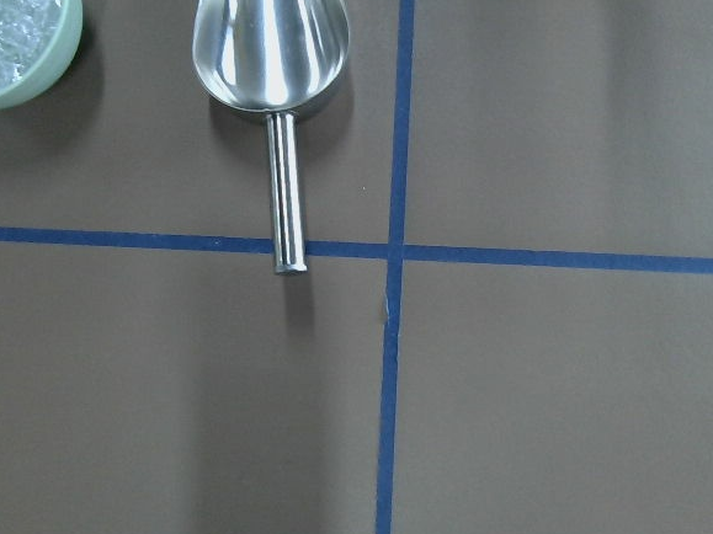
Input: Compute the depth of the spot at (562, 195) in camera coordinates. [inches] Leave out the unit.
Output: 14.4
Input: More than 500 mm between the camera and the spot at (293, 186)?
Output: no
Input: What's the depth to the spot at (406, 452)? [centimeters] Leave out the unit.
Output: 36.5
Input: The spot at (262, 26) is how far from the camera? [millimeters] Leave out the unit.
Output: 359
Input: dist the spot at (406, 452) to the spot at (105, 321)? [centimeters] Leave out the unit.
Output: 21.6
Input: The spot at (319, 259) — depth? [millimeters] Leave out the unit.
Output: 374
